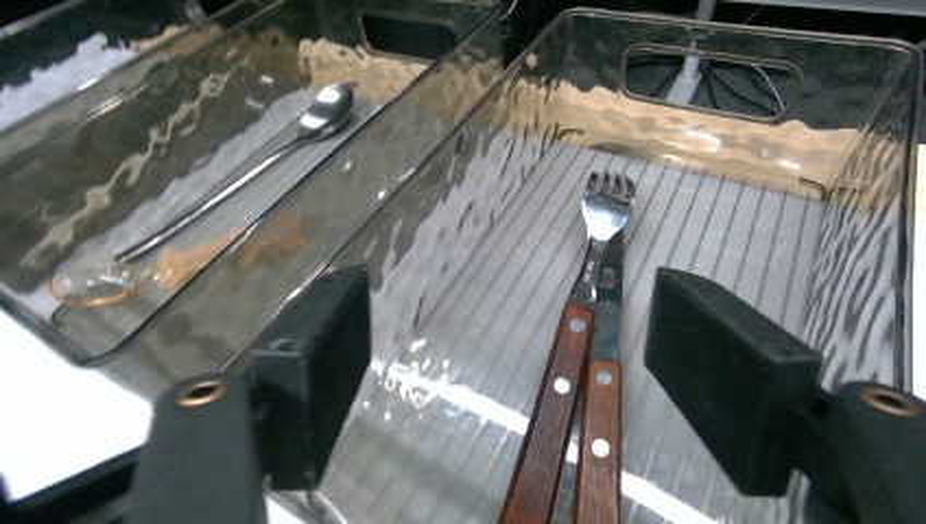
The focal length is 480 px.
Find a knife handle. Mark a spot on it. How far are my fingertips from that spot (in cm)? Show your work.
Where the fingertips would meet: at (500, 289), depth ≈ 11.2 cm
Knife handle: at (536, 479), depth ≈ 15.8 cm
Forward = object depth − fingertip depth = 15.8 − 11.2 = 4.6 cm
Right of the fingertips ≈ 1.6 cm
Down from the fingertips ≈ 6.6 cm
Total distance = √(forward² + right² + down²) = √(4.6² + 1.6² + 6.6²) = 8.2 cm
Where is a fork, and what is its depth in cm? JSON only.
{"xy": [608, 197], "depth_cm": 24.7}
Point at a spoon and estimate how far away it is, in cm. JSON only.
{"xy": [322, 118], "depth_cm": 32.3}
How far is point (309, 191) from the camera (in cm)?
18.5
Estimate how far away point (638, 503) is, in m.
0.163
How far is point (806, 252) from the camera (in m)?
0.221
